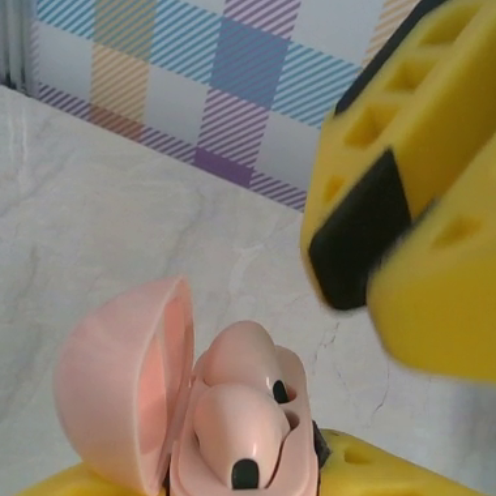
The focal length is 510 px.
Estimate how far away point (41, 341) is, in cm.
40.3
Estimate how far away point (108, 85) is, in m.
0.723
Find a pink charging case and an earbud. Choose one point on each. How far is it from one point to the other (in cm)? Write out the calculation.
Pink charging case: pixel (131, 387), depth ≈ 6.0 cm
Earbud: pixel (240, 426), depth ≈ 6.7 cm
Gap across the image ≈ 1.4 cm
Depth gap = 6.7 - 6.0 = 0.7 cm
Distance = √(gap across the image² + depth gap²) = √(1.4² + 0.7²) = 1.6 cm
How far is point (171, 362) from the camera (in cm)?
8.1
